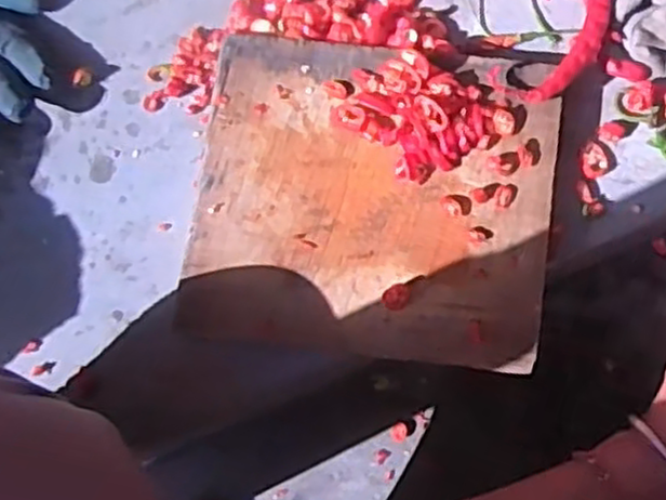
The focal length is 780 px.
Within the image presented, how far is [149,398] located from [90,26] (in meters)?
0.279

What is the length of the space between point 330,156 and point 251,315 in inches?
4.62

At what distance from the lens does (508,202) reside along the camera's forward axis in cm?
50.6

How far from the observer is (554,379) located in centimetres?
74.1

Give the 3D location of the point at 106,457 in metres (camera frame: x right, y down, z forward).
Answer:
(-0.132, 0.123, 0.511)

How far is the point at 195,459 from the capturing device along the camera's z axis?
2.541 feet

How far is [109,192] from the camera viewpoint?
592 millimetres

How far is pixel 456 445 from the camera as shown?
75.6 centimetres

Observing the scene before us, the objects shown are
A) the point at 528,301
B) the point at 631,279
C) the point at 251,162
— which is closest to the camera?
the point at 528,301

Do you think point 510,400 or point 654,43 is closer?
point 654,43

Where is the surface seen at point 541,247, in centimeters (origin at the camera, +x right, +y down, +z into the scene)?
(13.9, -0.2, 50.2)

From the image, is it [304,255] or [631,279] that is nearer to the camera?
[304,255]

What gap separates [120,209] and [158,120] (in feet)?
0.227

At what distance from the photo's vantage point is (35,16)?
606 mm

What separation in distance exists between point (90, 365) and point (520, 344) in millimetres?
298

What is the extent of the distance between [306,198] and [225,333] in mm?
103

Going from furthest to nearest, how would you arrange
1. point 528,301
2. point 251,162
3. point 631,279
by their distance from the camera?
point 631,279 > point 251,162 > point 528,301

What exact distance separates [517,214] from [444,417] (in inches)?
12.60

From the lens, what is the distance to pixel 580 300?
75.9 cm

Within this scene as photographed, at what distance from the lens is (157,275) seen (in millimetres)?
585

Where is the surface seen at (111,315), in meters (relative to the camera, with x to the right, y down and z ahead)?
(-0.150, 0.044, 0.581)

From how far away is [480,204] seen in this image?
0.507 m

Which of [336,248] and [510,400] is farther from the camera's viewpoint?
[510,400]
